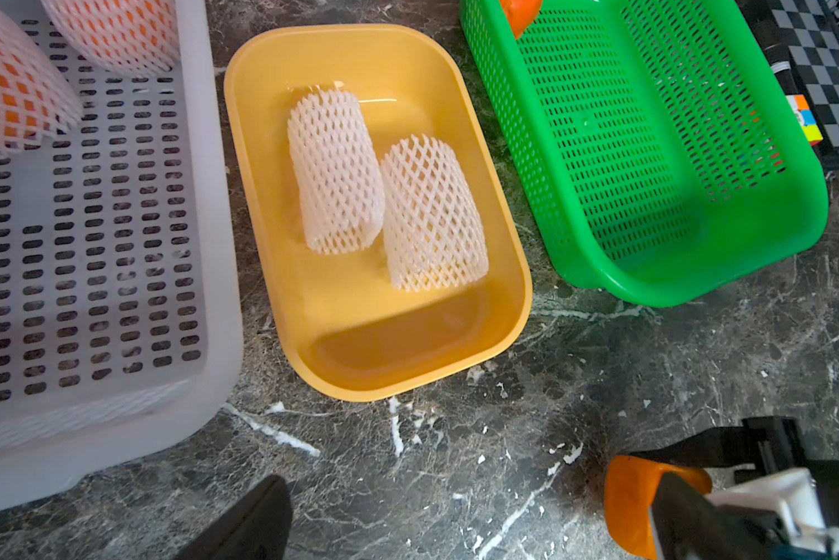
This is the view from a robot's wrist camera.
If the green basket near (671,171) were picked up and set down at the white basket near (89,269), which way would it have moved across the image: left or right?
left
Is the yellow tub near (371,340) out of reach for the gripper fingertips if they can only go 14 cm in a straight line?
Yep.
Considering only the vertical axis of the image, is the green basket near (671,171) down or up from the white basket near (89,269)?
up
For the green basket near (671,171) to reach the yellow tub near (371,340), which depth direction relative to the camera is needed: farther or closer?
closer
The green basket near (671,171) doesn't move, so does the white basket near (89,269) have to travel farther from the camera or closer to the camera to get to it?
farther
